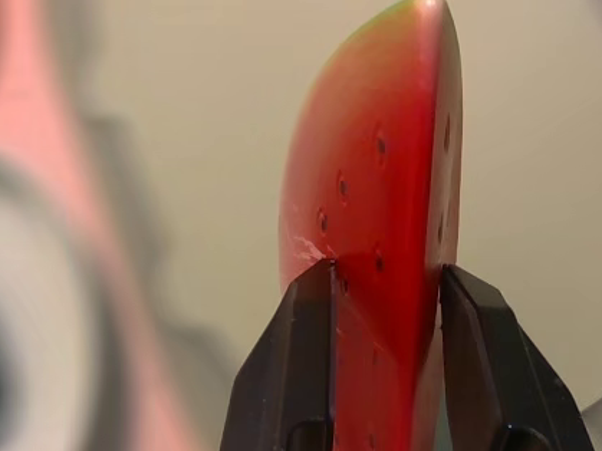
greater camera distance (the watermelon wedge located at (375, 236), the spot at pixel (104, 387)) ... the spot at pixel (104, 387)
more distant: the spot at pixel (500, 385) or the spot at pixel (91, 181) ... the spot at pixel (91, 181)
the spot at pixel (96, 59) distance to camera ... 10 inches
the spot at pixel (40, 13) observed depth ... 11 inches
